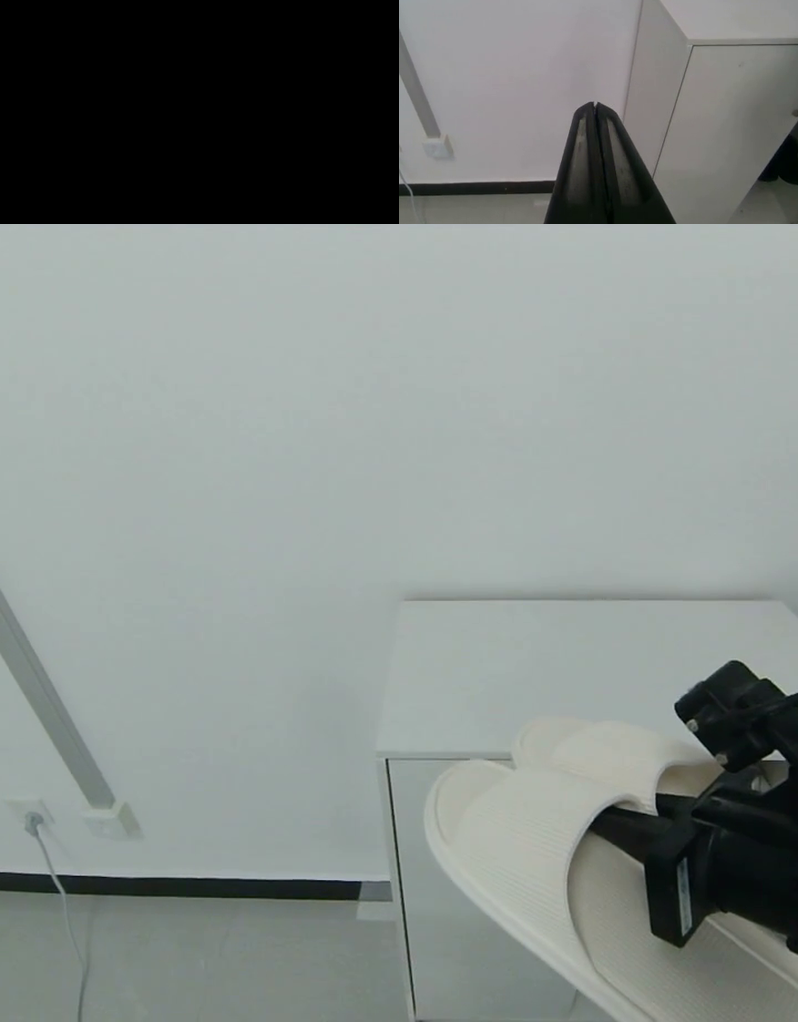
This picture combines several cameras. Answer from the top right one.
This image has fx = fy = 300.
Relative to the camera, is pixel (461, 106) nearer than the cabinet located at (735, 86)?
no
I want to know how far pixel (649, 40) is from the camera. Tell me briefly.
Its depth is about 68 cm.
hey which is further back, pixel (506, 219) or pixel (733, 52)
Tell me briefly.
That would be pixel (506, 219).
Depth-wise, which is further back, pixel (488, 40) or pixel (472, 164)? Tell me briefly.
Pixel (472, 164), I'd say.
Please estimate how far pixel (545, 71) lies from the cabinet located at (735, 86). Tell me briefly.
About 49 cm, straight-line.
